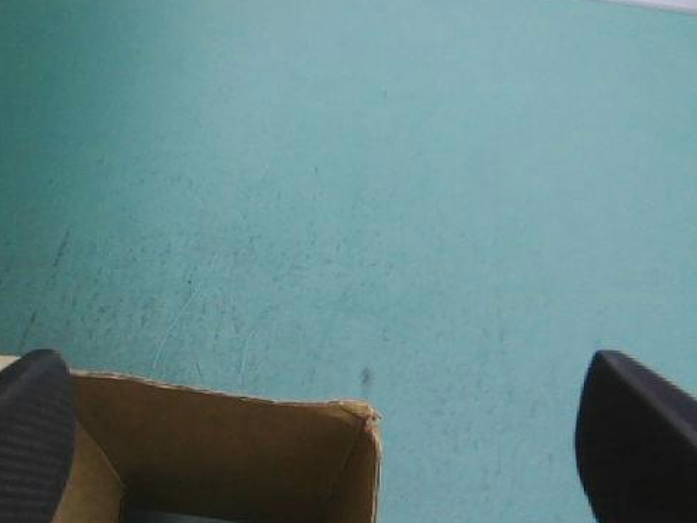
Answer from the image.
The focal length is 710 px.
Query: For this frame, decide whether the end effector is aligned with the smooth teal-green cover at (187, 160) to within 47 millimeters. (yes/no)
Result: No.
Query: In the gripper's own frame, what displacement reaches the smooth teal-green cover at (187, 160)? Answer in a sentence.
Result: Move 88 millimeters to the left, 62 millimeters down and 352 millimeters forward.
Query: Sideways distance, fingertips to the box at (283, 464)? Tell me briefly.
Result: From here, 15 millimeters to the left.
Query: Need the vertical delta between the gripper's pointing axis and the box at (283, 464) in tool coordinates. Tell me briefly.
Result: 125 millimeters down in the wrist view.
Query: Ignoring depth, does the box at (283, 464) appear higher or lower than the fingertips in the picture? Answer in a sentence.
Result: In the picture, the box at (283, 464) appears lower than the fingertips.
